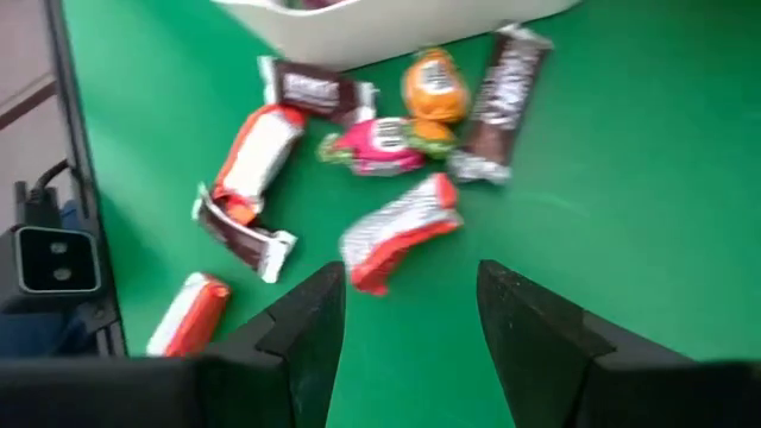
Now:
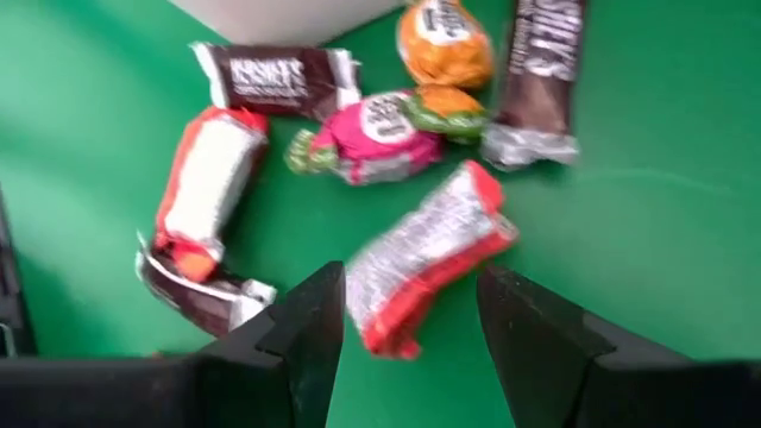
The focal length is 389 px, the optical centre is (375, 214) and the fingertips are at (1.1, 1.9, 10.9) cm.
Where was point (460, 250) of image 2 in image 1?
[422, 227]
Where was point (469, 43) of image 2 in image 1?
[450, 95]
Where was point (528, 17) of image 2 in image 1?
[493, 82]
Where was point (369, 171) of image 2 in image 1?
[371, 168]
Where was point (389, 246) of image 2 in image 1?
[376, 219]
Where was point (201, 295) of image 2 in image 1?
[243, 235]
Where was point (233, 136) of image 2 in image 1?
[281, 128]
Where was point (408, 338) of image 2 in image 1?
[382, 280]
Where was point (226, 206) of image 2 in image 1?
[269, 176]
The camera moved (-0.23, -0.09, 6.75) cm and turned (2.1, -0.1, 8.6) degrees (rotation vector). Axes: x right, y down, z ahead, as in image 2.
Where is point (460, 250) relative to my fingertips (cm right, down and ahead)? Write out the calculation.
Same point in image 1: (422, 227)
Lens distortion: small
Without the rotation = (422, 227) rotated by (-2.1, 0.1, -8.6) degrees = (425, 234)
Shift in x = 425 - 460 = -35 px
Pixels from centre = 425 - 375 = 50 px
Depth = (focal length × move right - pixels from centre × move ahead) / shift = (389 × (-0.23) - 50 × 6.75) / (-35) = (-89.47 - 337.5) / (-35) = -426.97 / (-35) = 12.2 cm
Right of the camera = (x - centre x) × depth / focal length = (460 - 375) × 12.2 / 389 = 2.7 cm
Down from the camera = (y - centre y) × depth / focal length = (250 - 214) × 12.2 / 389 = 1.1 cm
Offset = (right, down, depth) - fingertips = (2.7, 1.1, 12.2) - (1.1, 1.9, 10.9) = (1.6, -0.8, 1.3) cm
Between the fingers? maybe
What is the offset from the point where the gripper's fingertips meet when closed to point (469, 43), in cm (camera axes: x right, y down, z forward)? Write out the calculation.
Same point in image 1: (450, 95)
Lens distortion: small
Without the rotation = (450, 95) rotated by (-2.1, 0.1, -8.6) degrees = (432, 101)
Shift in y = 101 - 43 = 58 px
Pixels from centre = 101 - 214 = -113 px
Depth = (focal length × move down - pixels from centre × move ahead) / shift = (389 × (-0.09) - (-113) × 6.75) / 58 = (-35.01 - (-762.75)) / 58 = 727.74 / 58 = 12.5 cm
Right of the camera = (x - centre x) × depth / focal length = (469 - 375) × 12.5 / 389 = 3.0 cm
Down from the camera = (y - centre y) × depth / focal length = (43 - 214) × 12.5 / 389 = -5.5 cm
Offset = (right, down, depth) - fingertips = (3.0, -5.5, 12.5) - (1.1, 1.9, 10.9) = (1.9, -7.4, 1.6) cm
Between the fingers? no
